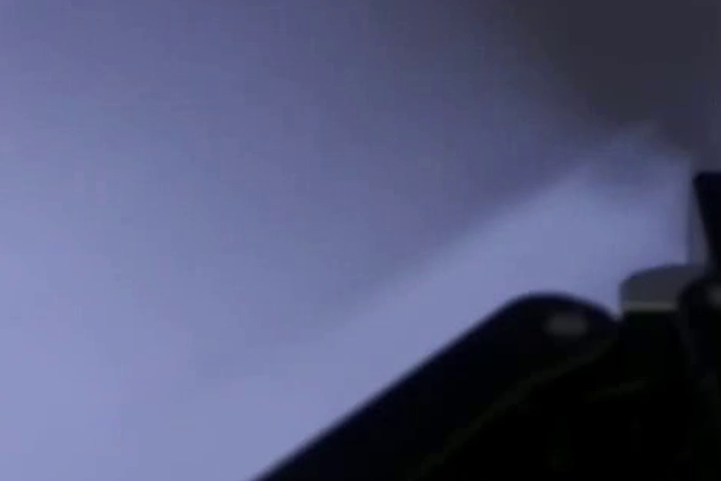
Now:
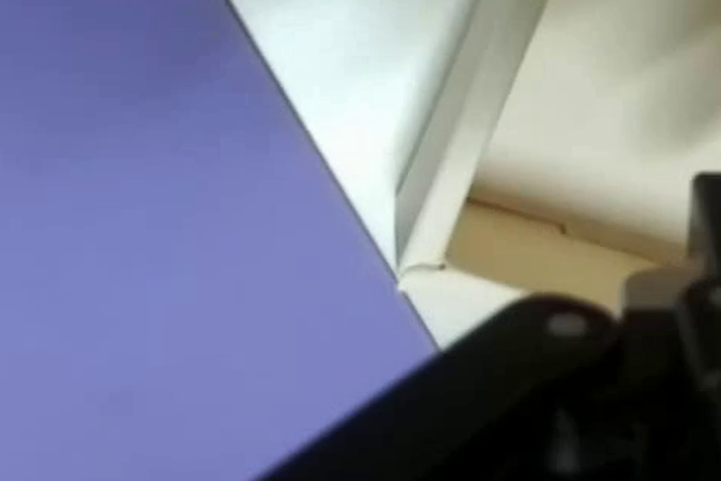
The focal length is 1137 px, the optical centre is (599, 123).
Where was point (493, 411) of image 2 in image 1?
on the gripper
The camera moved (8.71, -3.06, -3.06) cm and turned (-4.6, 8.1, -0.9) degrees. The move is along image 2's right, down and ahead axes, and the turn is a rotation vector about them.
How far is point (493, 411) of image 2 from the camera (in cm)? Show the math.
Same point in image 1: it moves with the camera, so can't triangulate
Estimated depth ≈ 10.6 cm
